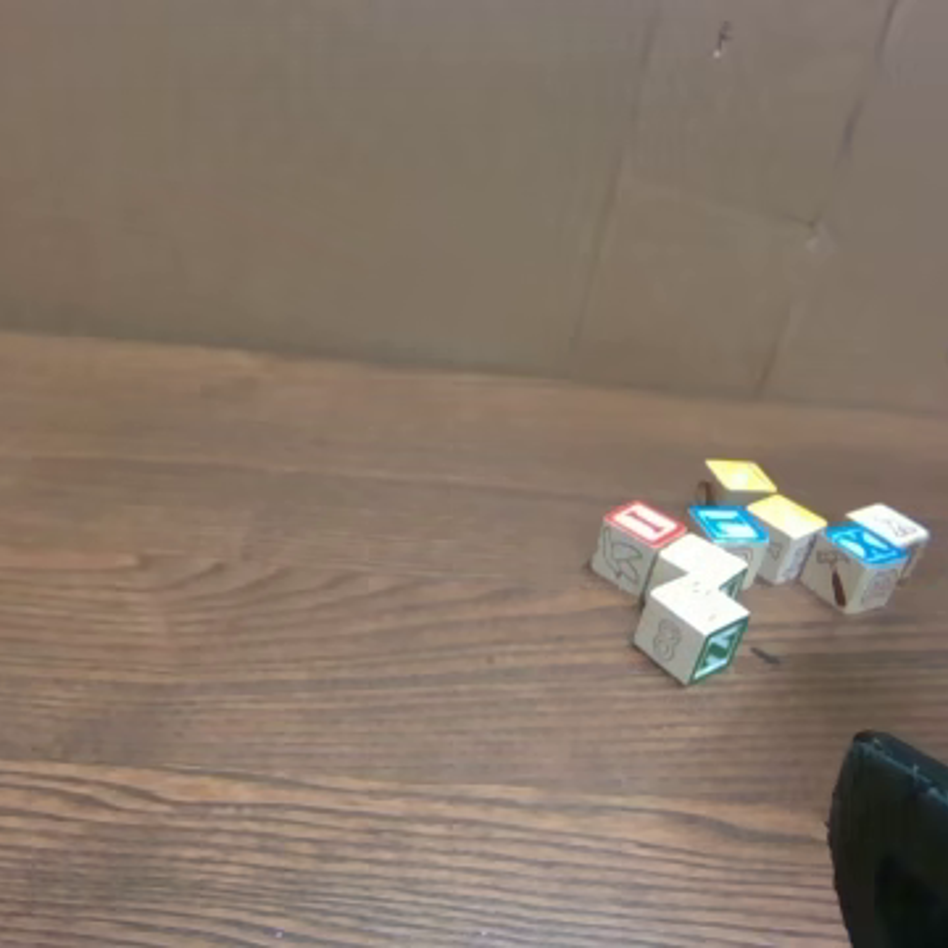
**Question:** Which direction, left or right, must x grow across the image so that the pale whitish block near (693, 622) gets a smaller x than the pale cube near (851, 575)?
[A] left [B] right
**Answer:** B

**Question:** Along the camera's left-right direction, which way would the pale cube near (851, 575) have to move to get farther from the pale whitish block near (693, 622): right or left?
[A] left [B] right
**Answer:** B

